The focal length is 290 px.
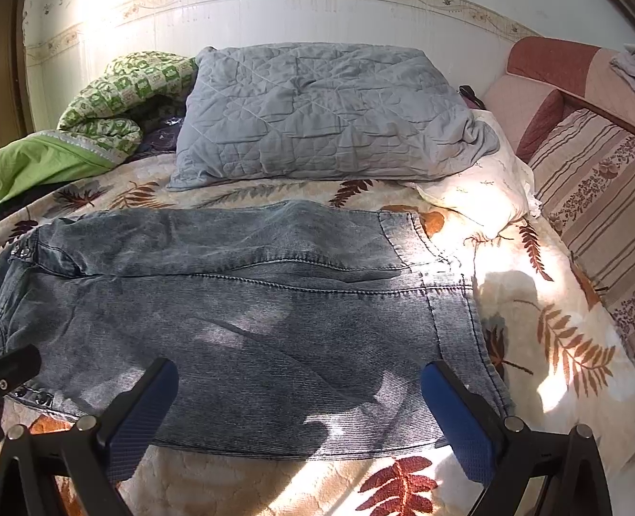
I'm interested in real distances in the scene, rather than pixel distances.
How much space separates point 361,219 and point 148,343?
1.085ft

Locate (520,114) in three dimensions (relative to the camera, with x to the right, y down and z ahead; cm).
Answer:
(61.5, -43.6, 64.7)

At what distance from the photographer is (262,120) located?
1.590ft

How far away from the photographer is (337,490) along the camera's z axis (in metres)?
0.15

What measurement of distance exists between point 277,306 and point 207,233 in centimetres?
16.5

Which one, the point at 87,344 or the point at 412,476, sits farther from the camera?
the point at 87,344

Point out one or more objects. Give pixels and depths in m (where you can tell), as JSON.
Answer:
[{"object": "grey quilted pillow", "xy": [321, 110], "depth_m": 0.487}, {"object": "striped cushion", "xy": [612, 219]}]

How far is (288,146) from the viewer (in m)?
0.49

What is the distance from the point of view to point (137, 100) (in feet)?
1.74

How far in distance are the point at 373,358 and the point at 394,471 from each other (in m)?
0.10

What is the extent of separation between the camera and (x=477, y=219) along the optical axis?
0.44 meters

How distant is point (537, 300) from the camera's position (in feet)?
1.02

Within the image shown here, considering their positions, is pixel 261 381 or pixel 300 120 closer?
pixel 261 381

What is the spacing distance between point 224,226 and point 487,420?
379 millimetres

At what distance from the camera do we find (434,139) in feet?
1.54

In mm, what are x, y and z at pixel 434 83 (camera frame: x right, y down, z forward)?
(270, -394, 541)

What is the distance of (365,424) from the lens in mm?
188

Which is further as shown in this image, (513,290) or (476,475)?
(513,290)
